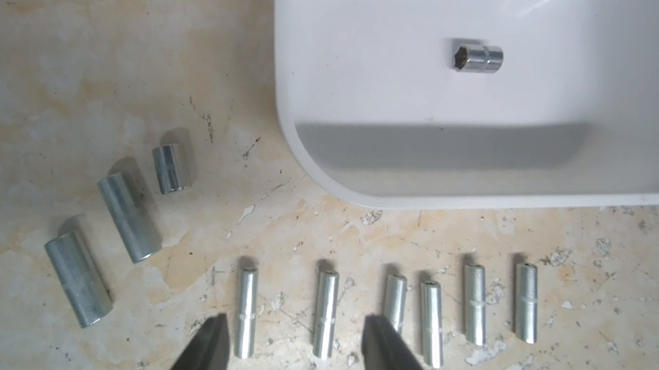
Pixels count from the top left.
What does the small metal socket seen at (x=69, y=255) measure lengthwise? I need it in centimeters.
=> 4.7 centimetres.
